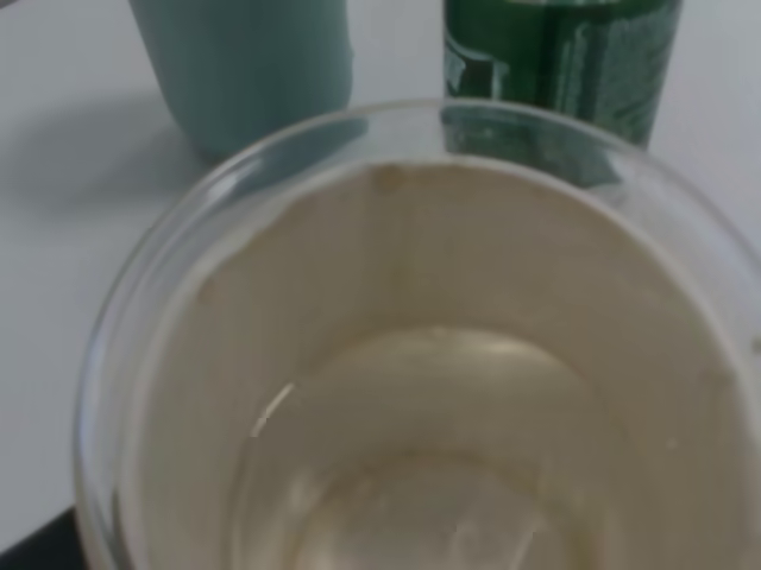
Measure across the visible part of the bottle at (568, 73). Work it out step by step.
Real size ≈ 5.4 cm
Edge pixels: (445, 73), (665, 73)
Size in pixels = 665 - 445 = 220 px
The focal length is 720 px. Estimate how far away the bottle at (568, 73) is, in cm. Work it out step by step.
Distance from the camera = focal length × real size / size in pixels = 720 × 5.4 / 220 = 17.7 cm
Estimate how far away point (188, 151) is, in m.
0.247
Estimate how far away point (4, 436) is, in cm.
17.3
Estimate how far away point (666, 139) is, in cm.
23.5
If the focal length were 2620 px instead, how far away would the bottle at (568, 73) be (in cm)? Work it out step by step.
Distance from the camera = focal length × real size / size in pixels = 2620 × 5.4 / 220 = 64.3 cm
